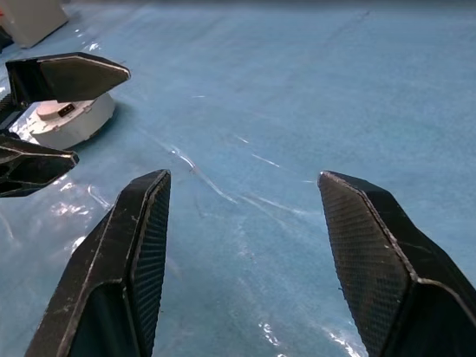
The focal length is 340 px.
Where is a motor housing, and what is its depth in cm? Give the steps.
Location: (74, 118)
Edge pixels: (27, 129), (111, 117)
Apparent span = √((111 − 27)² + (129 − 117)²) = 85 px
True span ≈ 8.4 cm
Distance from the camera = focal length × true span / apparent span = 340 × 8.4 / 85 = 33.6 cm
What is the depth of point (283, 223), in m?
0.197
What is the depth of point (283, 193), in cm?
21.4
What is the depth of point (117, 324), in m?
0.062
